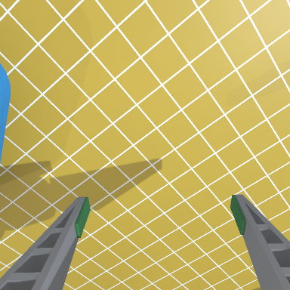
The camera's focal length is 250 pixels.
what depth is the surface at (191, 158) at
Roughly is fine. 18 centimetres.
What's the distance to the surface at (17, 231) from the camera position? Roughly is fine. 22 centimetres.
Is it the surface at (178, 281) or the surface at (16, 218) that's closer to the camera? The surface at (16, 218).
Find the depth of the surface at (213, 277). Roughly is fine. 24 centimetres.
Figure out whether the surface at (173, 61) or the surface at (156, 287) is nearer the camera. The surface at (173, 61).
